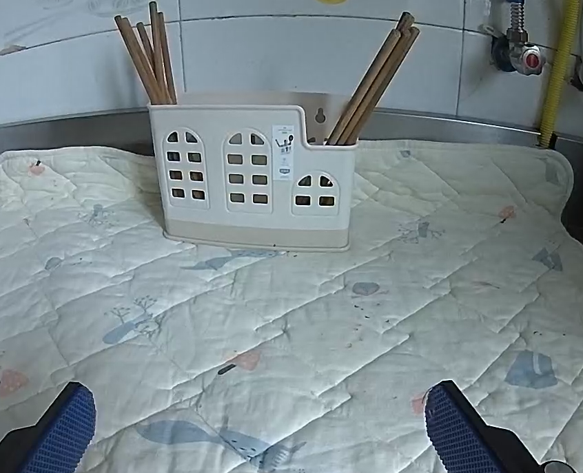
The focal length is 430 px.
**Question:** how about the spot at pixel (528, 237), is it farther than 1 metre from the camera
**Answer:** nope

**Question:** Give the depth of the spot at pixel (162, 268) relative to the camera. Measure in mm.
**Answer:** 383 millimetres.

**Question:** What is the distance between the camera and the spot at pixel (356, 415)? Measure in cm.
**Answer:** That's 24.4 centimetres.

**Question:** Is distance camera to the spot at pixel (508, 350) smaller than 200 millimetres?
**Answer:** nope

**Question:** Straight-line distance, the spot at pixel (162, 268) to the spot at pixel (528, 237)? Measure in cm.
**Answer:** Just about 40.8 centimetres.

